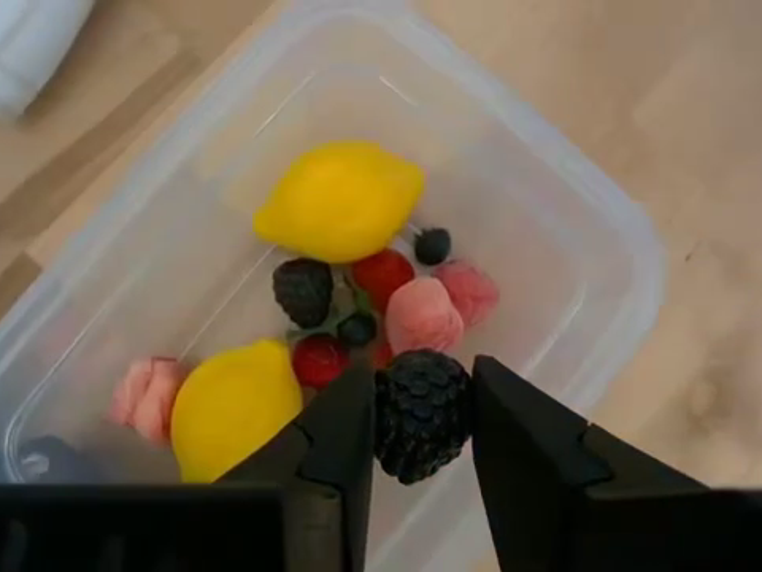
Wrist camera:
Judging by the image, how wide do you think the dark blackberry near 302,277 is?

Probably around 0.021 meters.

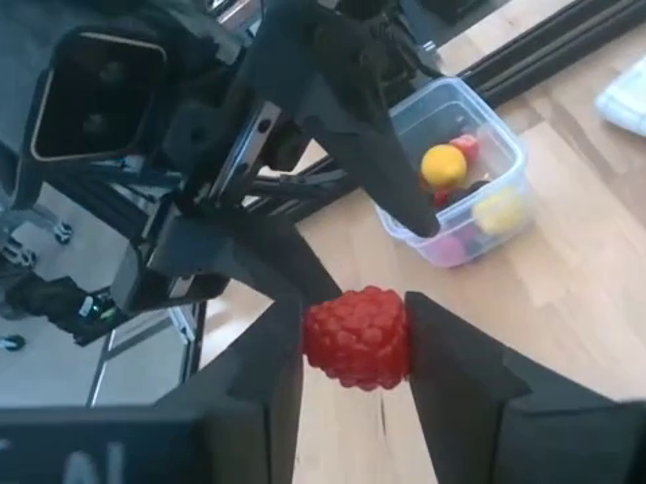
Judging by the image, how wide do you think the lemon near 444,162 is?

Probably around 0.043 meters.

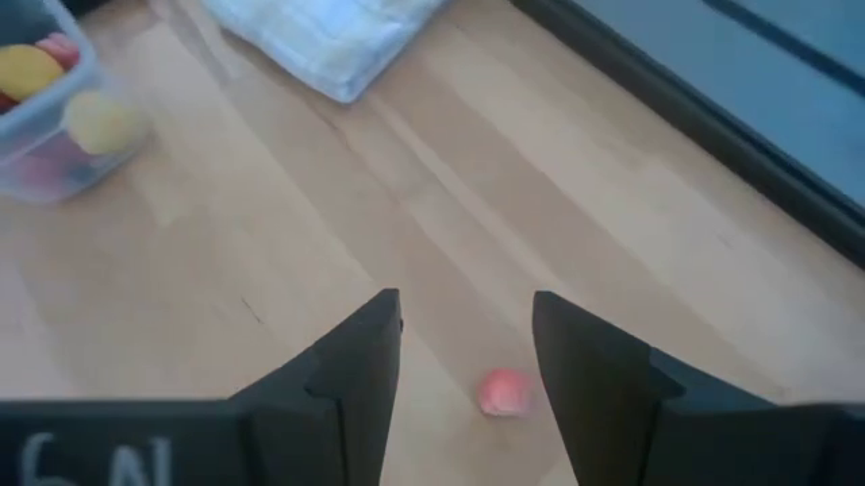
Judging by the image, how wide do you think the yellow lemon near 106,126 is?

Probably around 0.052 meters.

